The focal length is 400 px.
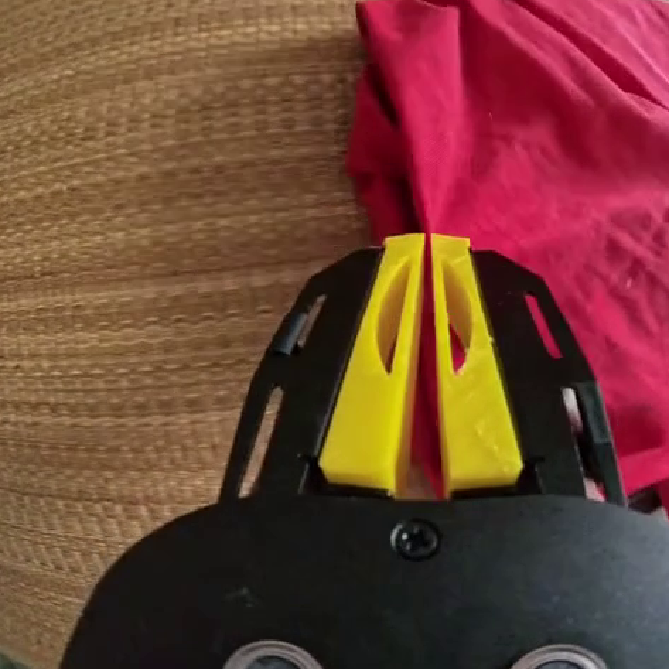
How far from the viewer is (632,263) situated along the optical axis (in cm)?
17.8

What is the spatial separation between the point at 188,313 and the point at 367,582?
6.09 inches

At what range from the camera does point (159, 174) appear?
0.177m

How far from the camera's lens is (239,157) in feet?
0.582

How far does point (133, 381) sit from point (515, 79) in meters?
0.250

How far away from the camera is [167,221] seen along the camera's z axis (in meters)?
0.179

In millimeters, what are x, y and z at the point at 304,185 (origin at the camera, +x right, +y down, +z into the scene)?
(-16, -68, 180)

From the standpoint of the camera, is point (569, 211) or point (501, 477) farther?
point (569, 211)

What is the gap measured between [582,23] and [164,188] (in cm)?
27.0

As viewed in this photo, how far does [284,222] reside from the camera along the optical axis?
18.0 cm

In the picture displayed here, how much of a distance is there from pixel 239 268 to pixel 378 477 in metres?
0.135

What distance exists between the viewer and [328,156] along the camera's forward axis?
0.179 m

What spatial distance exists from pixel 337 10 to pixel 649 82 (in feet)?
0.697

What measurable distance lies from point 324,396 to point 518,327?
0.148 ft

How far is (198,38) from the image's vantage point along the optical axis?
6.76 inches

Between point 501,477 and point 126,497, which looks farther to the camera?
point 126,497

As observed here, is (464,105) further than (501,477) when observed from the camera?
Yes

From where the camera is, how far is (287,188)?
0.179 metres

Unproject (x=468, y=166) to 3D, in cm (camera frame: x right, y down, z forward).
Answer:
(6.5, -8.2, 17.6)

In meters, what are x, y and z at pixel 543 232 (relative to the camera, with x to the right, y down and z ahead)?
(0.105, -0.049, 0.176)

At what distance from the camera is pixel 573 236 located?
0.578 feet
